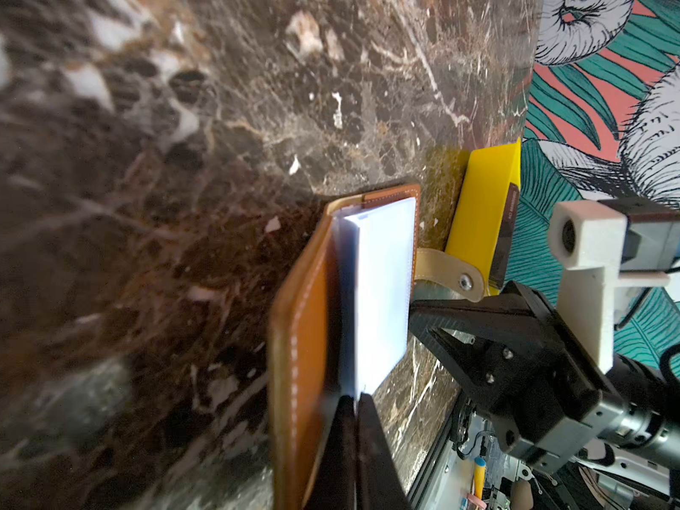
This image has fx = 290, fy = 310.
Checking the tray at 485,198 against the surface at 213,409, the farther from the camera turns out to be the tray at 485,198.
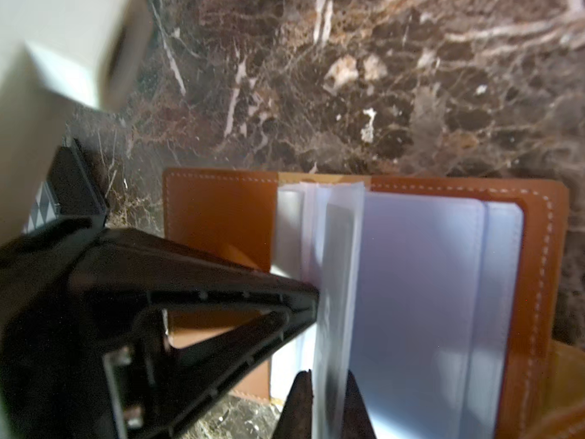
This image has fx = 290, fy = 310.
Checking the surface at 264,75 against the surface at 303,277, the farther from the camera turns out to be the surface at 264,75.
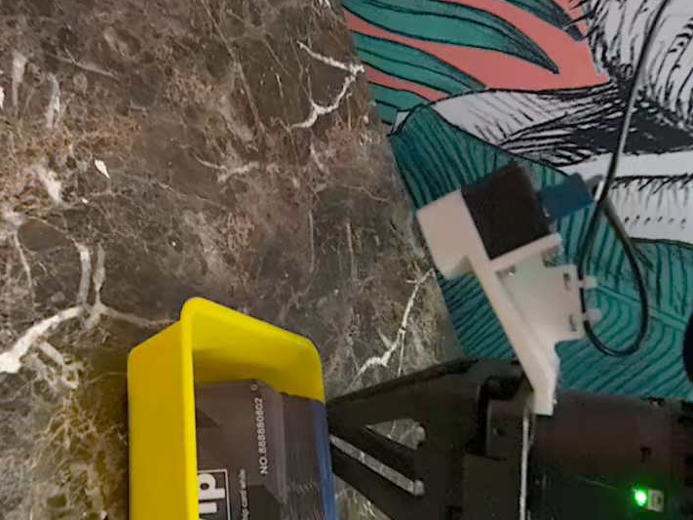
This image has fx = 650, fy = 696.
Checking the surface at 76,43 against the surface at 123,473, the farther from the camera turns out to be the surface at 76,43.
